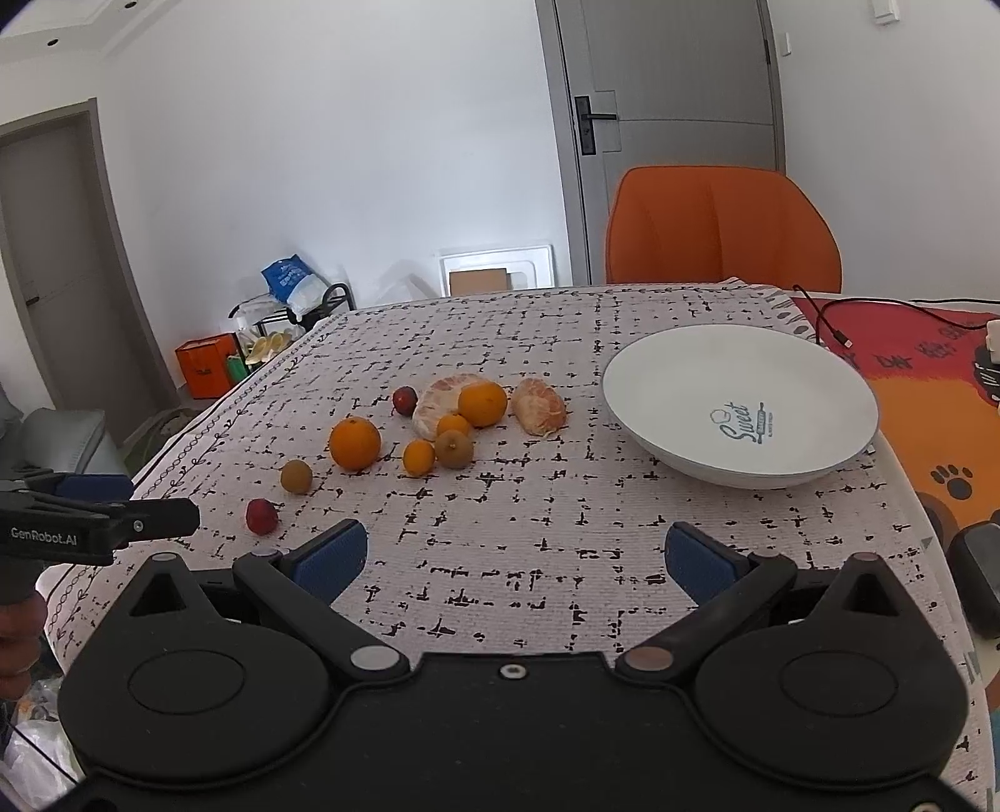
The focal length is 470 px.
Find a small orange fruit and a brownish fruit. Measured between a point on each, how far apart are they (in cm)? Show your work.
Small orange fruit: at (355, 441), depth ~ 33.3 cm
Brownish fruit: at (453, 446), depth ~ 32.0 cm
Gap across the image ~ 7.5 cm
Depth gap = 33.3 - 32.0 = 1.3 cm
Distance = sqrt(gap across the image**2 + depth gap**2) = sqrt(7.5**2 + 1.3**2) = 7.6 cm
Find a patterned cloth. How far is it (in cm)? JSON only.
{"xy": [536, 548], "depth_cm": 25.5}
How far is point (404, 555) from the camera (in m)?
0.262
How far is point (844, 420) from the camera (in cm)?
27.1
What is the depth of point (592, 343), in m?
0.468
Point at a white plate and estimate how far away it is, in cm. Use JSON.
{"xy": [737, 407], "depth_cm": 33.4}
